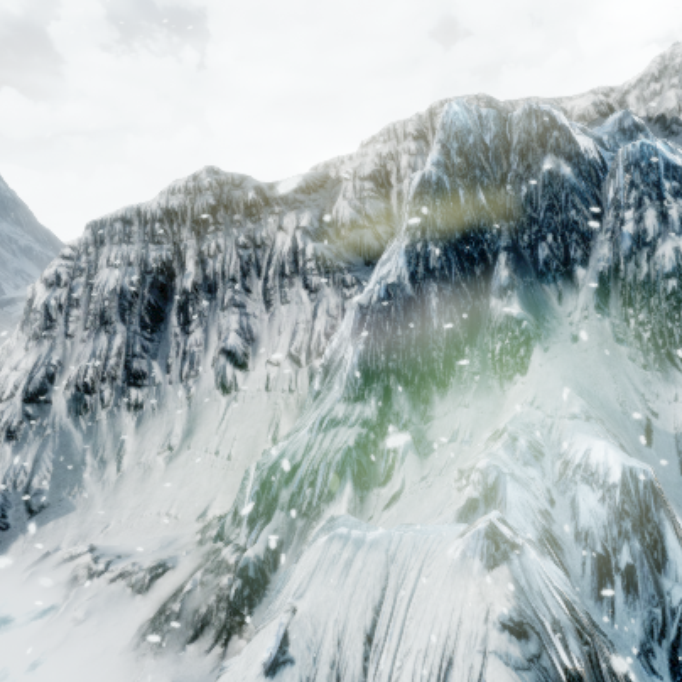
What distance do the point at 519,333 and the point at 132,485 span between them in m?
6.23

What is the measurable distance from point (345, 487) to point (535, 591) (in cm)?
294

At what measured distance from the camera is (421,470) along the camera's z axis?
19.4 ft

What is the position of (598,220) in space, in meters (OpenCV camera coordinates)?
(3.80, -1.78, 7.42)

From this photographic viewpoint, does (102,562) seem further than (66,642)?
Yes

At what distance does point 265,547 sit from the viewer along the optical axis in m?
6.04

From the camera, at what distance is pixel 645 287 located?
6.17 metres

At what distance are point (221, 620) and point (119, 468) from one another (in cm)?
439

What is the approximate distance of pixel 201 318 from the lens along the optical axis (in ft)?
34.8

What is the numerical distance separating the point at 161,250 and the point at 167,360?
7.71ft

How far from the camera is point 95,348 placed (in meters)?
10.5

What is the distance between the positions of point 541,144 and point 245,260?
6016mm

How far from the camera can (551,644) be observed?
306 centimetres

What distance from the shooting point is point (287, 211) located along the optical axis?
11.6 meters

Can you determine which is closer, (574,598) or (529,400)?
(574,598)

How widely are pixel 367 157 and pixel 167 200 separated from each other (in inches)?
184

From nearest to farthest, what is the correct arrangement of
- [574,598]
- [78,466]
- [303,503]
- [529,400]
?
[574,598]
[529,400]
[303,503]
[78,466]

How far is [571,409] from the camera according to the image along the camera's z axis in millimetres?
5365

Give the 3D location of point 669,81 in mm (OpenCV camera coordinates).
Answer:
(6771, -5330, 9821)

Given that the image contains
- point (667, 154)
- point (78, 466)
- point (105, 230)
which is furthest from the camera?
point (105, 230)

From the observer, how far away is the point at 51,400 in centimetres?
1022

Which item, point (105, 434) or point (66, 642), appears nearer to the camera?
point (66, 642)

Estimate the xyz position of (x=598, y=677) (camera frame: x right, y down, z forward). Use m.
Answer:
(1.41, 1.80, 3.06)
